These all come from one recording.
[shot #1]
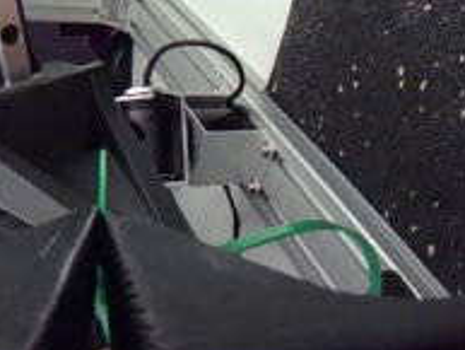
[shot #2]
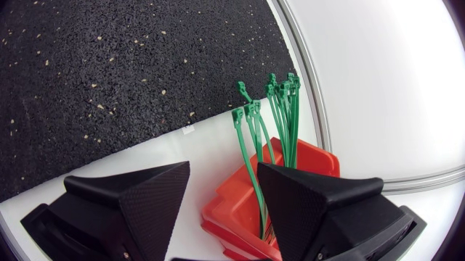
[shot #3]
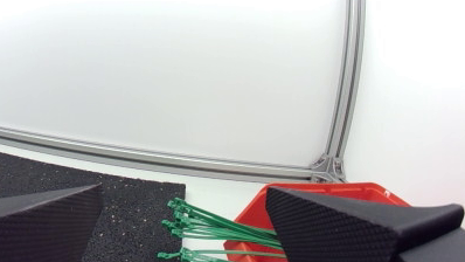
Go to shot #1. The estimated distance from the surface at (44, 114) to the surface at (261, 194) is 34.4 centimeters.
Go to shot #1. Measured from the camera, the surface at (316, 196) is 42.2 centimeters away.
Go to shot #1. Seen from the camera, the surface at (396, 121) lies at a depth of 37.4 centimeters.
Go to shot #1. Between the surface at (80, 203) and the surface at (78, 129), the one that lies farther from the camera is the surface at (78, 129).
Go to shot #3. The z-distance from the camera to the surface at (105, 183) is 45.1 centimeters.
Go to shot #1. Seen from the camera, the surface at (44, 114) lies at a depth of 15.7 centimeters.
